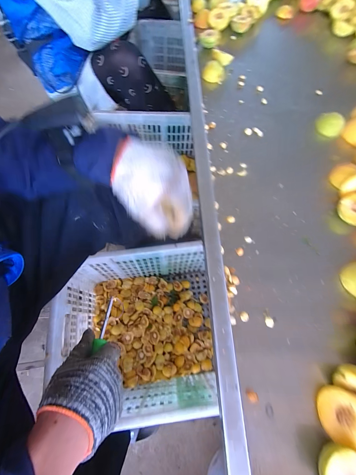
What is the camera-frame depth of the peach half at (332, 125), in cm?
50.3
